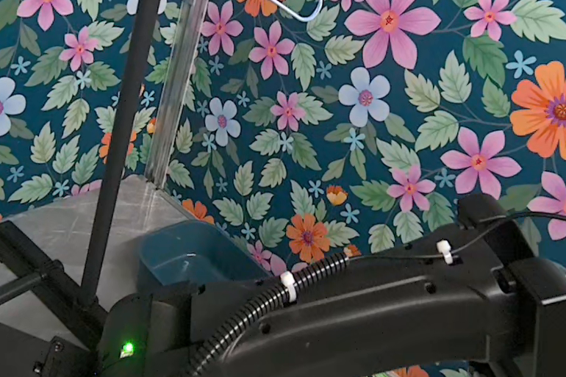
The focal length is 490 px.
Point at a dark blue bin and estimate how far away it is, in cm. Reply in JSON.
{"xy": [188, 253], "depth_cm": 85.3}
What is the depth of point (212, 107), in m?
0.980
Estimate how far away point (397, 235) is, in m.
0.796
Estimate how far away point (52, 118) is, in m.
0.815
